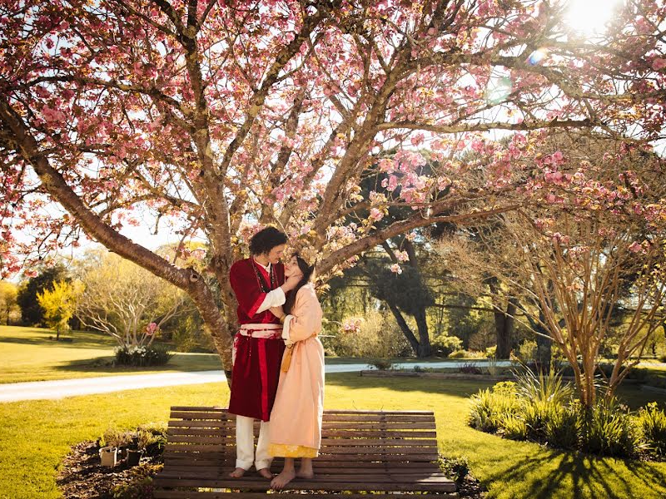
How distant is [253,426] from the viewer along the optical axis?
12.6 ft

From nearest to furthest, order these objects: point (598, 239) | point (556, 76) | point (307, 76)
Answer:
point (556, 76) → point (307, 76) → point (598, 239)

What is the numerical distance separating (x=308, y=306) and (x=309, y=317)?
0.08m

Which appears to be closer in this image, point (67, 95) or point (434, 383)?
point (67, 95)

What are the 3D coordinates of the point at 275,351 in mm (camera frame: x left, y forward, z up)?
(420, 3646, -752)

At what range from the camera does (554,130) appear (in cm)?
443

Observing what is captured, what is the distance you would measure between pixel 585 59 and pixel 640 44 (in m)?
0.38

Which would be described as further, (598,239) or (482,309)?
(482,309)

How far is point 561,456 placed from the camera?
6.02m

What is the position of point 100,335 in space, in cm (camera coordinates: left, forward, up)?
(1514, 3234, -561)

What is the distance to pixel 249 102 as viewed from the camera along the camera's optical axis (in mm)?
4572

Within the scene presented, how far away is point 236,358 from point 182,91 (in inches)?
101

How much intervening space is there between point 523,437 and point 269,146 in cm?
522

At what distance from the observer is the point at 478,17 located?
418 centimetres

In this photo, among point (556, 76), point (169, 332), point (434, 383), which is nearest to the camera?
point (556, 76)

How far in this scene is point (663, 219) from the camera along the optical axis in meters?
4.20

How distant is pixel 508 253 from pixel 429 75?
6.22 metres

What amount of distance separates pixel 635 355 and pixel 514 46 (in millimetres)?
26312

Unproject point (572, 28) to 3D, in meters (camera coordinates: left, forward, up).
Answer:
(-1.81, 3.71, 1.67)

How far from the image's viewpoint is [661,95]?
3170 mm

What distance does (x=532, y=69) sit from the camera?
3.45m

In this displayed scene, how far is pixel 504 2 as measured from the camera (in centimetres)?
380

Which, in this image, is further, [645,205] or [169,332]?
[169,332]
